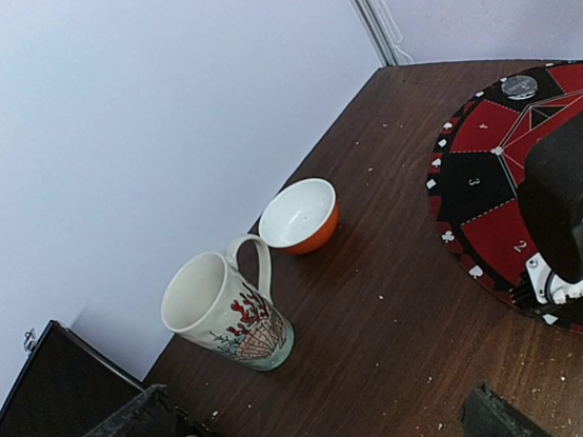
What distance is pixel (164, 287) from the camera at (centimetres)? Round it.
53 cm
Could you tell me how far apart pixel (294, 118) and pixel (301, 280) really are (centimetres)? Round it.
32 cm
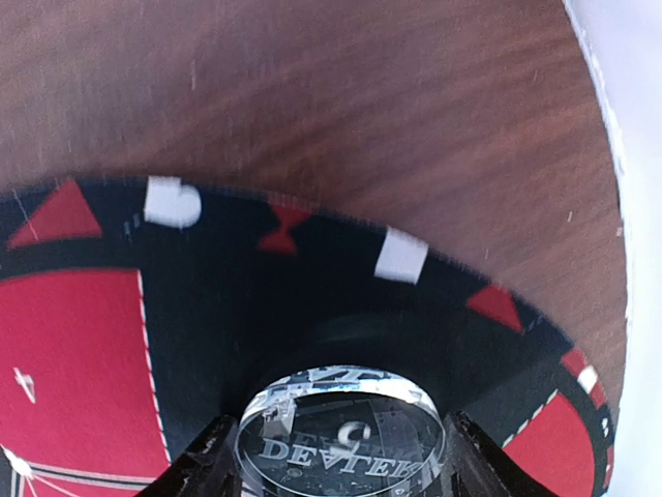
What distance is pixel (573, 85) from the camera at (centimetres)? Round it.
8 cm
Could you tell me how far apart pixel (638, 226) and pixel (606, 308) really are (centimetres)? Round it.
3 cm
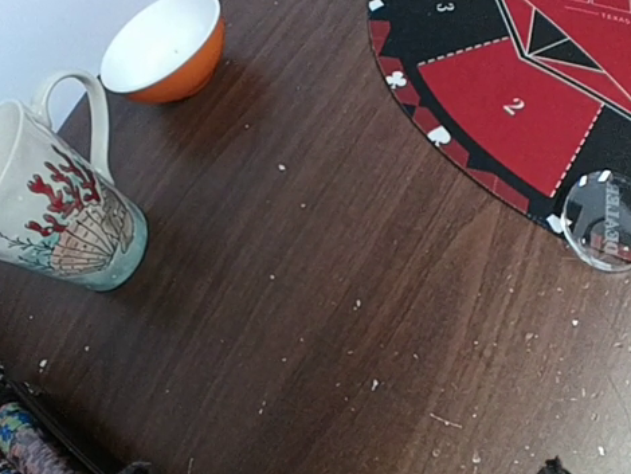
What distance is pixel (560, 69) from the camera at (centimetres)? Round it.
28 cm
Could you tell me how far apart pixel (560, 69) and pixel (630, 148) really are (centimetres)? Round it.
8 cm
